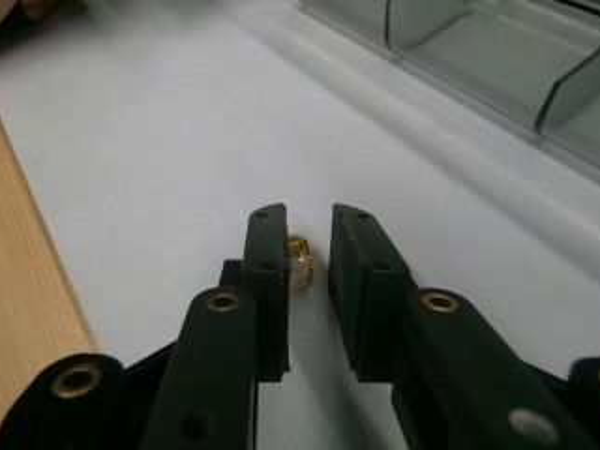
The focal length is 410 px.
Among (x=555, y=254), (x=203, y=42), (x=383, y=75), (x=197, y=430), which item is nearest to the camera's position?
(x=197, y=430)

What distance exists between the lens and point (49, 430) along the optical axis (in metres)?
0.048

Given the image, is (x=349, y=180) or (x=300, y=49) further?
(x=300, y=49)

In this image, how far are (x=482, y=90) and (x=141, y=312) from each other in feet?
0.433

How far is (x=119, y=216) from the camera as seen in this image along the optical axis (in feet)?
0.451

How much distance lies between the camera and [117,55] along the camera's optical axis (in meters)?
0.190

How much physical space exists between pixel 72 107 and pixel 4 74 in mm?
61

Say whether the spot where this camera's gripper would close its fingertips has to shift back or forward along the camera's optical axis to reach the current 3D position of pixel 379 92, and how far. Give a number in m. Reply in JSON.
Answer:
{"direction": "forward", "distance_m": 0.038}

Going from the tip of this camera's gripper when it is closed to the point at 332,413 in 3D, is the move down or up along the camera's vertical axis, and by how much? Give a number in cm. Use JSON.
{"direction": "down", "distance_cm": 3.8}

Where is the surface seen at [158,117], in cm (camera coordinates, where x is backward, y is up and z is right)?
(-16.1, 4.4, -5.7)

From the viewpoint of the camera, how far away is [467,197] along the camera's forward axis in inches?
4.81

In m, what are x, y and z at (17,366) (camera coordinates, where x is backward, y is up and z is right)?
(-0.133, -0.048, -0.097)

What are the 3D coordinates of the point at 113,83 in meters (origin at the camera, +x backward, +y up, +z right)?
(-0.178, 0.064, -0.084)

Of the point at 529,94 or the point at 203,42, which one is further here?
the point at 203,42

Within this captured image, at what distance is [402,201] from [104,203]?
0.102 m

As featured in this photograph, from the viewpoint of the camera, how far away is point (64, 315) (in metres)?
0.140

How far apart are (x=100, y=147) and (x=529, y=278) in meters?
0.154

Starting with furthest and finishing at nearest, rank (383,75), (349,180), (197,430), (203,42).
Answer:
(203,42) → (383,75) → (349,180) → (197,430)

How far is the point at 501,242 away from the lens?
0.114 meters

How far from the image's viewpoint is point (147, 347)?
109 mm

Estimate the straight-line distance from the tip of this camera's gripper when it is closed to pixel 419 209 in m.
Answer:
0.036

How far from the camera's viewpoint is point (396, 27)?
165 millimetres

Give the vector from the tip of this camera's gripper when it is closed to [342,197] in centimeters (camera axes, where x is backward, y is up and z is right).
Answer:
(-1.6, 1.5, 1.1)

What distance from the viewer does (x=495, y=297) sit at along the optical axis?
0.348 feet

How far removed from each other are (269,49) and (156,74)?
51 millimetres

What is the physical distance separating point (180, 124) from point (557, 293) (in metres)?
0.135
